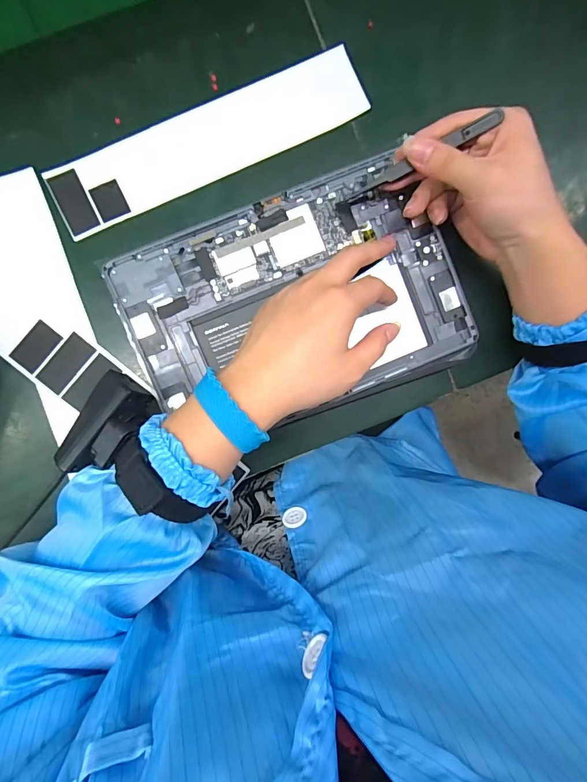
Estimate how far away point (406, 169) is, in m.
0.282
